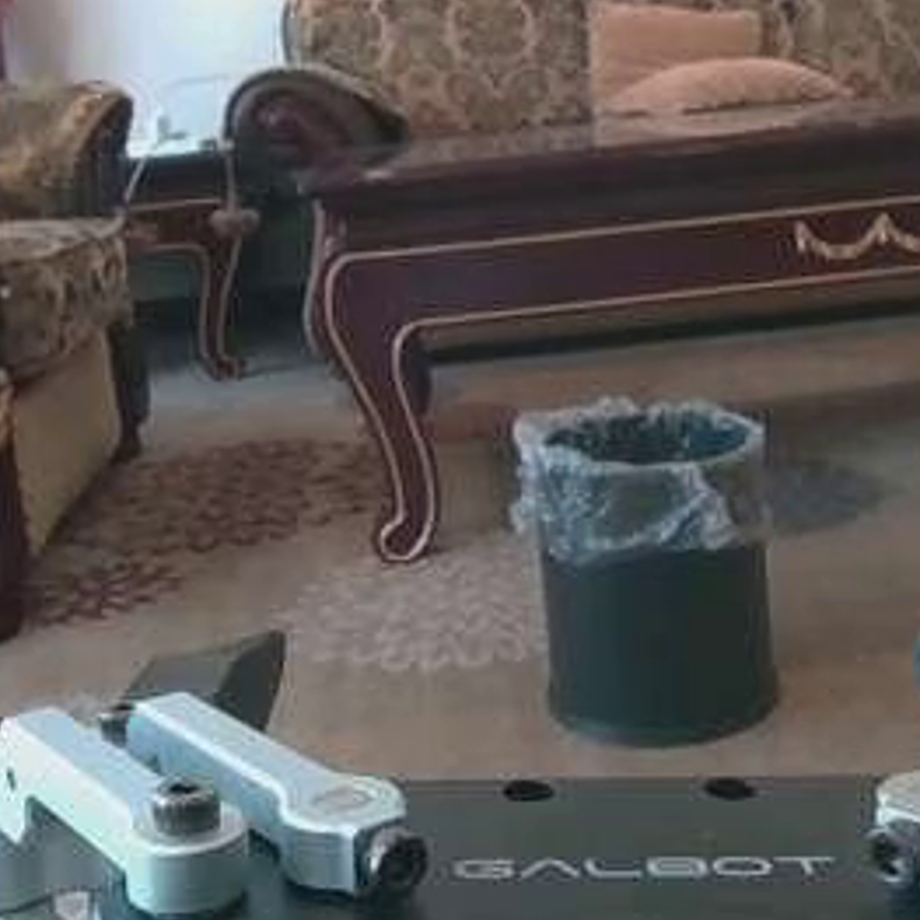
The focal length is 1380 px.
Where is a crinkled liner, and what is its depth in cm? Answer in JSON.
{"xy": [627, 480], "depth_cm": 120.3}
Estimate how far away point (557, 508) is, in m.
1.241
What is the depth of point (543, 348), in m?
2.964
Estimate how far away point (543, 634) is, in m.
1.537
